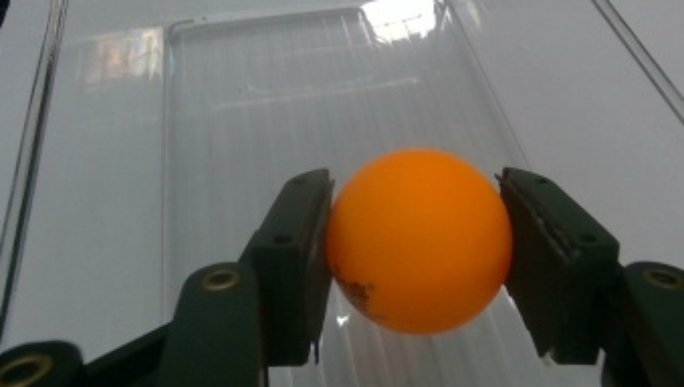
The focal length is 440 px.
Looking at pixel (432,263) and pixel (574,132), the camera sits closer to pixel (432,263).
A straight line from pixel (275,89) to pixel (574,132) would be 14.4 cm long.
The distance between the lens and pixel (186,59) is 22.2 cm.
Between pixel (432,263) and pixel (267,29), the distance is 19.1 cm.
Relative to the camera, pixel (576,188) sits at a depth of 18.3 cm.
Measured from the camera, pixel (275,89) is 21.2 cm away.
Between pixel (23,319) and pixel (267,29), the greater distance from the camera belongs to pixel (267,29).
